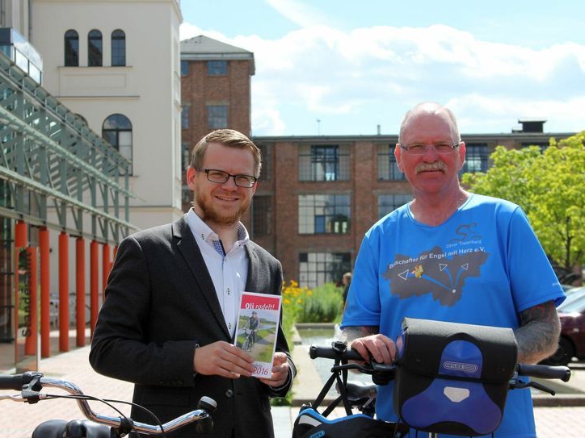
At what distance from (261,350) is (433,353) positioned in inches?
30.4

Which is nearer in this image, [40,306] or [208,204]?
[208,204]

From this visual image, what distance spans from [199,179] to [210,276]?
14.6 inches

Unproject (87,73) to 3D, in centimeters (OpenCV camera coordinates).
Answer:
(-827, -591, 4039)

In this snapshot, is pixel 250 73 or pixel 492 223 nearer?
pixel 492 223

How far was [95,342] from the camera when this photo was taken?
361 cm

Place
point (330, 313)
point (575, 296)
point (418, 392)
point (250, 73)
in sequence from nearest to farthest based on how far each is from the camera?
point (418, 392)
point (575, 296)
point (330, 313)
point (250, 73)

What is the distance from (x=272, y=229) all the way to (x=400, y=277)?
236 feet

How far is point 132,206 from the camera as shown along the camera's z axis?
40.3 m

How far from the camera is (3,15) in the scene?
1343 inches

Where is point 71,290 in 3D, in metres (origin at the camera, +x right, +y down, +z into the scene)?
(-8.74, 2.84, 39.55)

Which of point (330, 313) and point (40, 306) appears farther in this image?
point (330, 313)

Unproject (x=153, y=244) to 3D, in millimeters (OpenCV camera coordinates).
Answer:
(-521, 94, 3757)

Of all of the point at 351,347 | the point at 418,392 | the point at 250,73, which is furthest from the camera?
the point at 250,73

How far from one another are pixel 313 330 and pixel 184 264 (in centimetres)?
2690

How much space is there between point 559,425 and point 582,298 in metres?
11.1

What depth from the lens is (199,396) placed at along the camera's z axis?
3.62m

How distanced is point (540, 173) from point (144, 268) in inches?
1922

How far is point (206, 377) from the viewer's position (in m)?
3.67

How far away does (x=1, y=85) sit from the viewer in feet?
60.6

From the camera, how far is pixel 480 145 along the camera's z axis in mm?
76650

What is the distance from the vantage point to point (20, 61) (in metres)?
27.4

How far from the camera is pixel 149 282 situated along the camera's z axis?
3.69 meters
